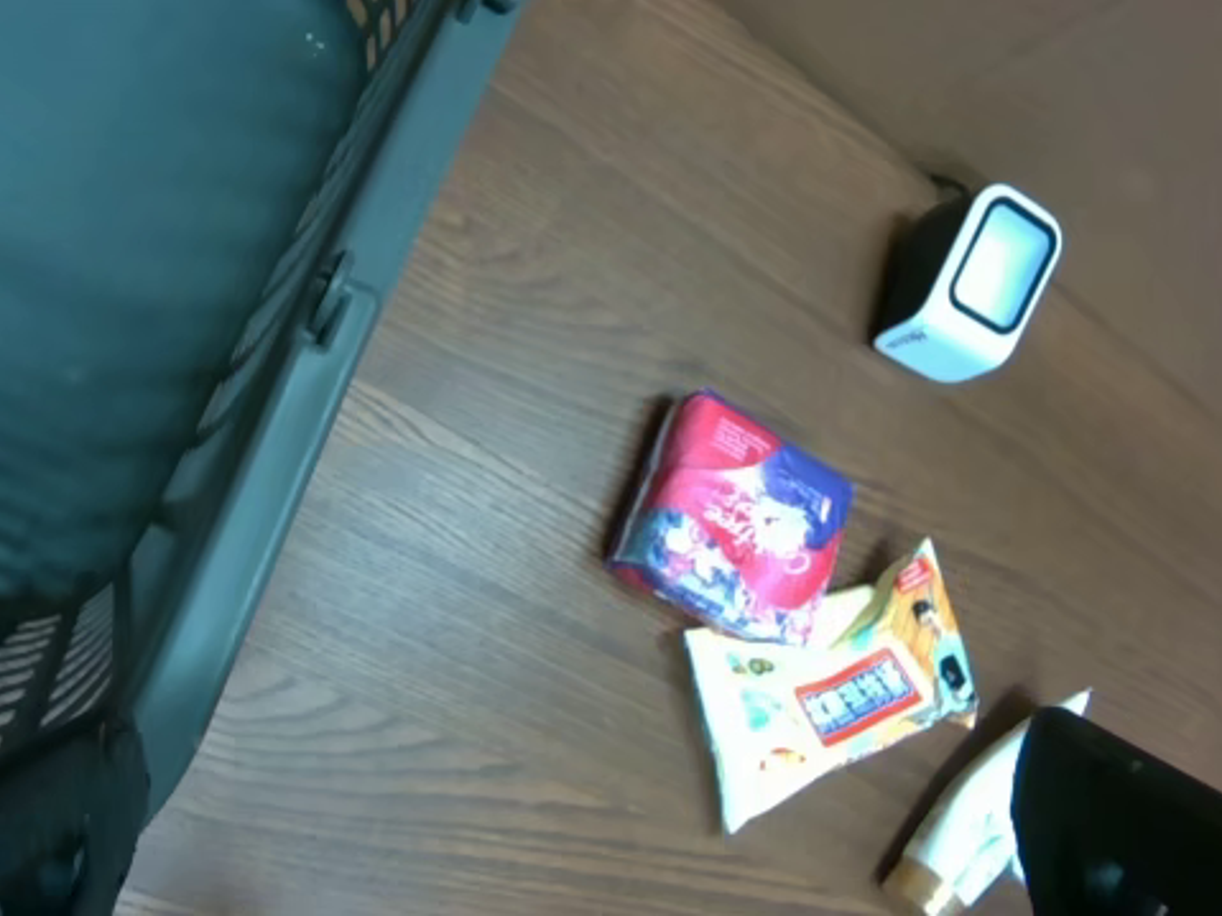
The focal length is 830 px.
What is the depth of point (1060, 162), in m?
0.61
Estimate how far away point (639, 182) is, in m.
0.56
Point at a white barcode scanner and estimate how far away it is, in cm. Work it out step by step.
Location: (978, 253)
Endpoints: (918, 373), (1011, 188)
Apparent size = √((1011 - 918)² + (373 - 188)²) = 207 px
Actual size ≈ 14.1 cm
Distance = focal length × actual size / apparent size = 830 × 14.1 / 207 = 56.5 cm
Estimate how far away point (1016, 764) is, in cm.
8.7
